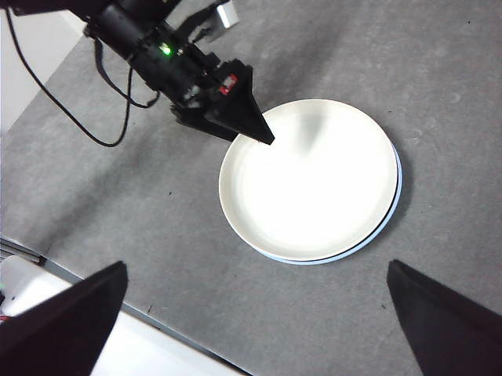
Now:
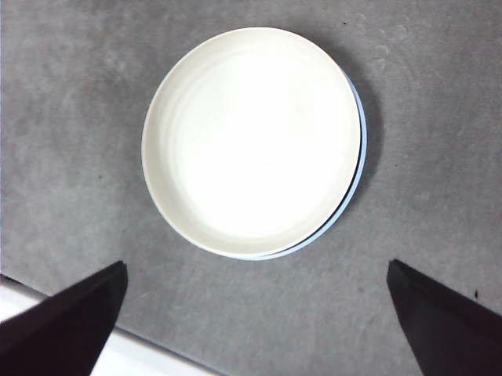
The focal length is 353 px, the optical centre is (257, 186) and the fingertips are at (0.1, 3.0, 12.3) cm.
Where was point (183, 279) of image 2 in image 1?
[224, 282]
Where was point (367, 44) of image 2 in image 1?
[406, 127]
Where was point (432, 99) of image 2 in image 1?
[453, 169]
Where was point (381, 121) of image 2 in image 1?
[412, 179]
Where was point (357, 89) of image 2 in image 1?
[398, 153]
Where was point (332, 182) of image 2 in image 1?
[367, 216]
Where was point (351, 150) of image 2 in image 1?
[386, 195]
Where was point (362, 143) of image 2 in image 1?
[397, 190]
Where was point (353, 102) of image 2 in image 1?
[393, 161]
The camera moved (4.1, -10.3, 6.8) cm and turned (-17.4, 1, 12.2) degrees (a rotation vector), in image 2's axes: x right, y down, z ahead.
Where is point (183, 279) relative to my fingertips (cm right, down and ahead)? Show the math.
Same point in image 1: (224, 282)
Lens distortion: small
With the camera's turn undone = (224, 282) rotated by (17.4, -1, -12.2) degrees = (228, 179)
Parallax in y = 179 − 279 = -100 px
Pixels from centre = 179 − 186 = -7 px
Depth = (focal length × move down − pixels from centre × move ahead) / parallax = (353 × (-10.3) − (-7) × 6.8) / (-100) = (-3635.9 − (-47.6)) / (-100) = -3588.3 / (-100) = 35.9 cm
Right of the camera = (x − centre x) × depth / focal length = (183 − 257) × 35.9 / 353 = -7.5 cm
Down from the camera = (y − centre y) × depth / focal length = (279 − 186) × 35.9 / 353 = 9.5 cm
From the fingertips = (right, down, depth) − fingertips = (-7.5, 9.5, 35.9) − (0.1, 3.0, 12.3) = (-7.6, 6.5, 23.6) cm
Between the fingers? no
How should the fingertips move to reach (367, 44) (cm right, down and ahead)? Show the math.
Same point in image 1: (406, 127)
Lens distortion: small
With the camera's turn undone = (406, 127) rotated by (17.4, -1, -12.2) degrees = (386, -26)
Parallax in y = -26 − 44 = -70 px
Pixels from centre = -26 − 186 = -212 px
Depth = (focal length × move down − pixels from centre × move ahead) / parallax = (353 × (-10.3) − (-212) × 6.8) / (-70) = (-3635.9 − (-1441.6)) / (-70) = -2194.3 / (-70) = 31.3 cm
Right of the camera = (x − centre x) × depth / focal length = (367 − 257) × 31.3 / 353 = 9.8 cm
Down from the camera = (y − centre y) × depth / focal length = (44 − 186) × 31.3 / 353 = -12.6 cm
From the fingertips = (right, down, depth) − fingertips = (9.8, -12.6, 31.3) − (0.1, 3.0, 12.3) = (9.7, -15.6, 19.0) cm
Between the fingers? no
